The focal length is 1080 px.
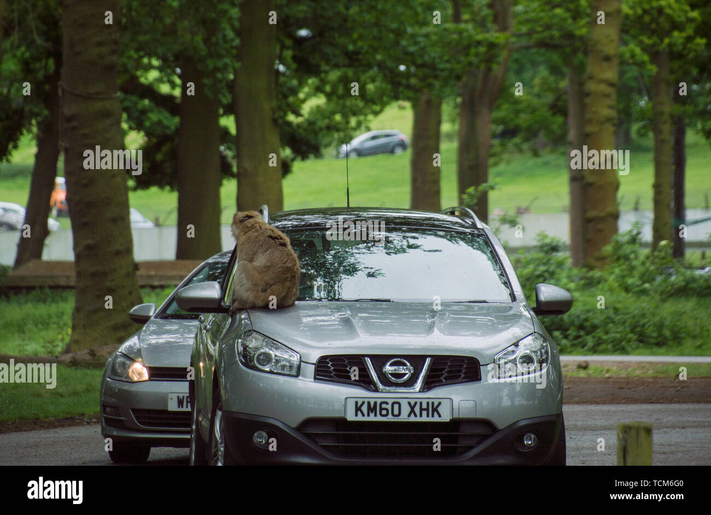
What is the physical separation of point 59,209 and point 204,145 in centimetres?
3440

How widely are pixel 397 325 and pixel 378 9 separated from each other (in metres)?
19.3

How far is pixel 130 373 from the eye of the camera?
8.14 metres

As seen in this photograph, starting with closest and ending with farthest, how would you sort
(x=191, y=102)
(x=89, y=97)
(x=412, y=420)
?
(x=412, y=420) → (x=89, y=97) → (x=191, y=102)

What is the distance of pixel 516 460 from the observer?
17.9 feet

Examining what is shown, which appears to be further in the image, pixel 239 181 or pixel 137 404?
pixel 239 181

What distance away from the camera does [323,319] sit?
19.3 feet

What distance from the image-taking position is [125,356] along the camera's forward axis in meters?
8.32

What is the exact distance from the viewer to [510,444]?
215 inches

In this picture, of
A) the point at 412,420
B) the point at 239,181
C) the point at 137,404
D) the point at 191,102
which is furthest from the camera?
the point at 191,102

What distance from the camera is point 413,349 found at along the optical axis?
18.0ft

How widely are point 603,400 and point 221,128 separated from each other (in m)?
21.9

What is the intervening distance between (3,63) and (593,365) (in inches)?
829

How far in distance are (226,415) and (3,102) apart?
25.1 meters

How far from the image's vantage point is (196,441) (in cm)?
684

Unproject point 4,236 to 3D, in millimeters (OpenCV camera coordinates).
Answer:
(-13366, -790, 41094)

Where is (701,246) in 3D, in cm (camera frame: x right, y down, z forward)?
(1356, -43, 4228)

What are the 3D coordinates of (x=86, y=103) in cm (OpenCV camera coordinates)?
(-366, -209, 1471)

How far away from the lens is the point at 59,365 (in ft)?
46.0

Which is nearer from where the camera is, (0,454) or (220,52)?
(0,454)

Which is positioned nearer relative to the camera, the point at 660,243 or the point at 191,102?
the point at 660,243

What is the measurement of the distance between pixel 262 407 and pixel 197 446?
1.46m

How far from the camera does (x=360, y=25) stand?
24078 millimetres
